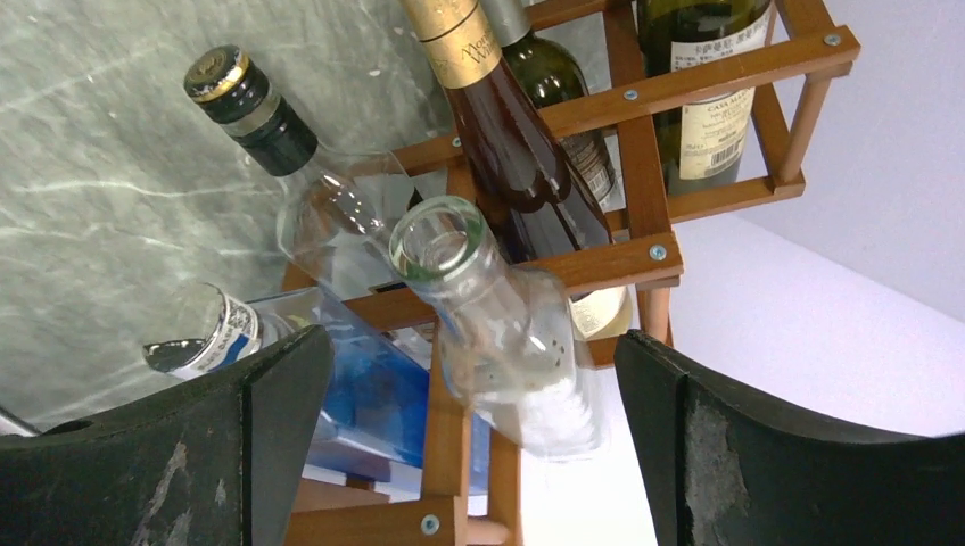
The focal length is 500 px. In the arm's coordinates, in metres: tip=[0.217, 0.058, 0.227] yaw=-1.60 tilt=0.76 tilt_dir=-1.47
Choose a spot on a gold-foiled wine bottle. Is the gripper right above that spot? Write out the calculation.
Gold-foiled wine bottle: at (501, 114)
Where the gripper would land: (455, 317)
Error right in the picture: about 0.088 m
Error up in the picture: about 0.011 m
Picture right, in the arm's axes = (cos(yaw), sin(yaw)) = (cos(-1.60), sin(-1.60)) = (-0.029, -1.000)
Picture up, in the arm's axes = (-sin(yaw), cos(yaw)) = (1.000, -0.029)
Move = error right * picture right + error up * picture up = 0.088 * (-0.029, -1.000) + 0.011 * (1.000, -0.029) = (0.008, -0.088) m
New position = tip + move = (0.217, 0.058) + (0.008, -0.088) = (0.225, -0.030) m
Length of the move = sqrt(0.008^2 + (-0.088)^2) = 0.088 m
Lined up (within 0.02 m)? 0.088 >= 0.02, so no
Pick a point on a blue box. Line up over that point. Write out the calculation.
Blue box: at (376, 399)
Where the gripper would land: (455, 317)
Error right in the picture: about -0.014 m
Error up in the picture: about -0.092 m
Picture right, in the arm's axes = (cos(yaw), sin(yaw)) = (cos(-1.60), sin(-1.60)) = (-0.029, -1.000)
Picture up, in the arm's axes = (-sin(yaw), cos(yaw)) = (1.000, -0.029)
Move = error right * picture right + error up * picture up = -0.014 * (-0.029, -1.000) + (-0.092) * (1.000, -0.029) = (-0.092, 0.017) m
New position = tip + move = (0.217, 0.058) + (-0.092, 0.017) = (0.125, 0.075) m
Length of the move = sqrt((-0.092)^2 + 0.017^2) = 0.094 m
Lined up before moving (within 0.02 m)? 0.094 >= 0.02, so no
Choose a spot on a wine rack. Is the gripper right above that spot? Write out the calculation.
Wine rack: at (641, 171)
Where the gripper would land: (455, 317)
Error right in the picture: about 0.154 m
Error up in the picture: about -0.031 m (as if seen from straight overhead; perspective puts the point's pixel above the landing spot)
Picture right, in the arm's axes = (cos(yaw), sin(yaw)) = (cos(-1.60), sin(-1.60)) = (-0.029, -1.000)
Picture up, in the arm's axes = (-sin(yaw), cos(yaw)) = (1.000, -0.029)
Move = error right * picture right + error up * picture up = 0.154 * (-0.029, -1.000) + (-0.031) * (1.000, -0.029) = (-0.035, -0.153) m
New position = tip + move = (0.217, 0.058) + (-0.035, -0.153) = (0.182, -0.095) m
Length of the move = sqrt((-0.035)^2 + (-0.153)^2) = 0.157 m
Lined up (within 0.02 m)? 0.157 >= 0.02, so no
